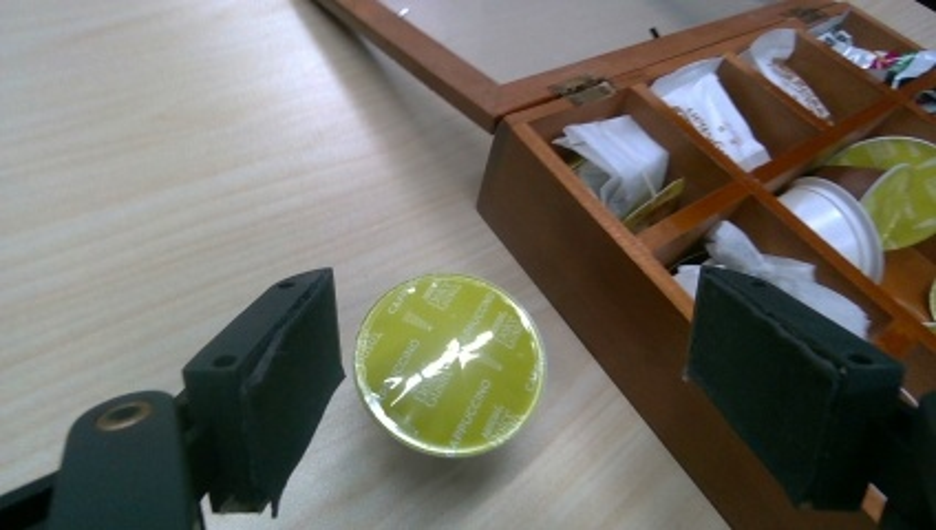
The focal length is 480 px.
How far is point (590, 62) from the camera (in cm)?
20.5
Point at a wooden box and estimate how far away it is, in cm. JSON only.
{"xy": [599, 266], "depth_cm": 15.6}
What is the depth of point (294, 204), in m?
0.20
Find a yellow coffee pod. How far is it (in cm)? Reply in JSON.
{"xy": [449, 358], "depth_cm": 13.2}
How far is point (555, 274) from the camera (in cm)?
17.9
